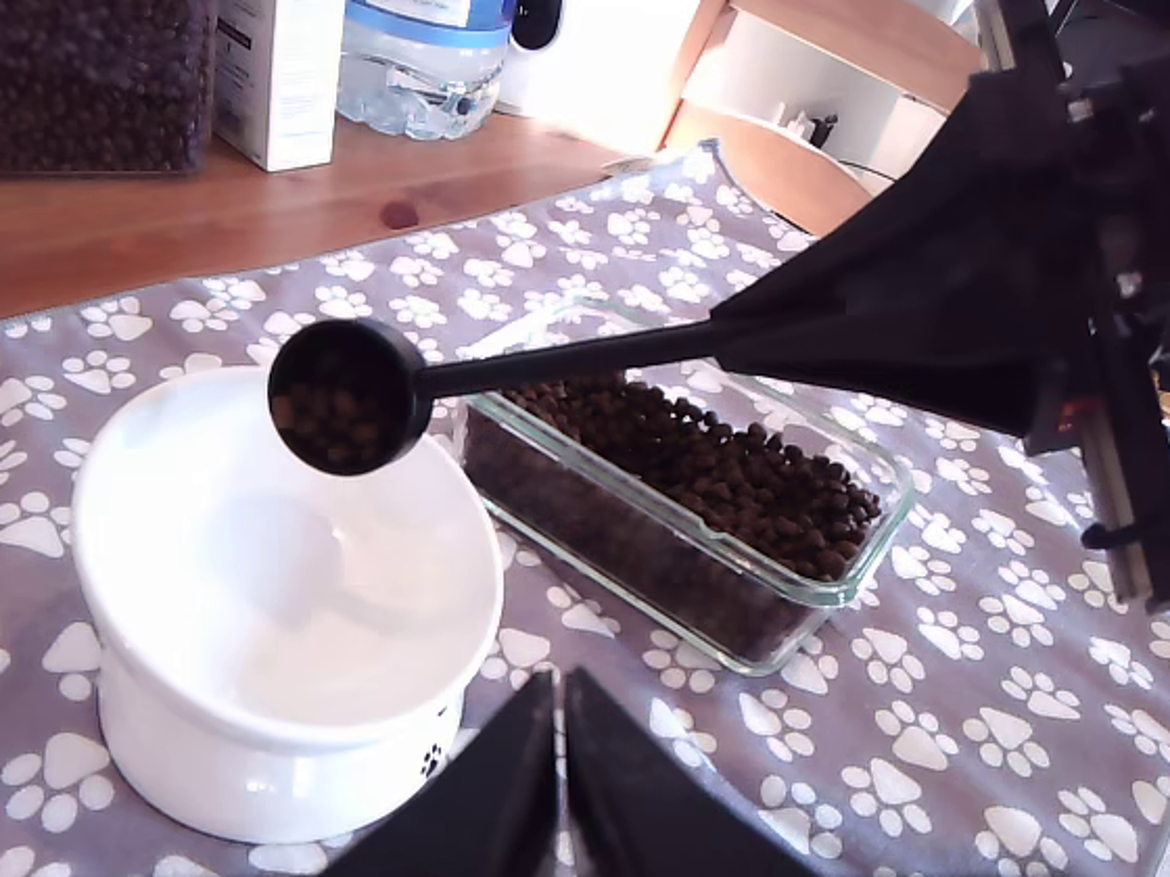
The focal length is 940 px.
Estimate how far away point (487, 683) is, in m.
0.345
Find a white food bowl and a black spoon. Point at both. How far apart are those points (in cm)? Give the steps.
White food bowl: pixel (264, 756), depth: about 25.9 cm
Black spoon: pixel (347, 393), depth: about 26.9 cm
Offset across the image: about 10.3 cm
Depth offset = 26.9 - 25.9 = 1.0 cm
Distance = sqrt(offset across the image^2 + depth offset^2) = sqrt(10.3^2 + 1.0^2) = 10.3 cm
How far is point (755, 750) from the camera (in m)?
0.350
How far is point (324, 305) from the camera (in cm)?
51.3
